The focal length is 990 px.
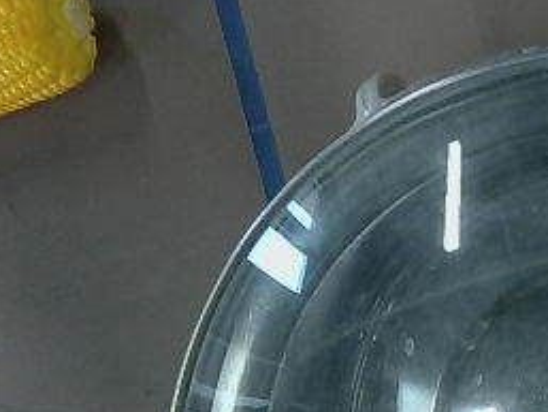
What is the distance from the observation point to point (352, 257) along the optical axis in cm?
28.1

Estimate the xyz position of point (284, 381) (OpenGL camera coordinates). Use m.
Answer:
(0.003, -0.051, -0.288)

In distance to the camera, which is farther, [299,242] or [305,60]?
[305,60]

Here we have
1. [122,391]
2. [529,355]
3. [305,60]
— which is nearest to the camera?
[529,355]

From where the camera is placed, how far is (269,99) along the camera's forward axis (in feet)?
1.368

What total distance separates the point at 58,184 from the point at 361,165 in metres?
0.221

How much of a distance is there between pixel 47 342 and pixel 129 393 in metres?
0.045

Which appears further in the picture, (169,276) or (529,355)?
(169,276)

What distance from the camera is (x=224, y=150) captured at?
0.425 m

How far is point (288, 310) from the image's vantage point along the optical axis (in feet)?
0.920

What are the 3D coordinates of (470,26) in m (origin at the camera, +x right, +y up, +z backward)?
(0.076, 0.070, -0.384)

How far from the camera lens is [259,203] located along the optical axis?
0.418 meters

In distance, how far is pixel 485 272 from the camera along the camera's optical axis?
1.049ft

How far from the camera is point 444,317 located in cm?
32.8

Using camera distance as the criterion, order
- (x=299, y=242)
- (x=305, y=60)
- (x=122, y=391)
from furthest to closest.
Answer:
1. (x=122, y=391)
2. (x=305, y=60)
3. (x=299, y=242)

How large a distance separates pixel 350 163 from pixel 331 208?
14mm

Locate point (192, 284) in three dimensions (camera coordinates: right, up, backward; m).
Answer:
(-0.034, -0.034, -0.429)

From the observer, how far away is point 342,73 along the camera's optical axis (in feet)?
1.328

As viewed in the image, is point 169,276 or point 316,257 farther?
point 169,276

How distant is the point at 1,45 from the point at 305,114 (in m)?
0.121

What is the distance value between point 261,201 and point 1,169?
12.6cm

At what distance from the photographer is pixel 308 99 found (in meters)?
0.410

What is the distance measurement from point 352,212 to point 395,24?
0.478 feet
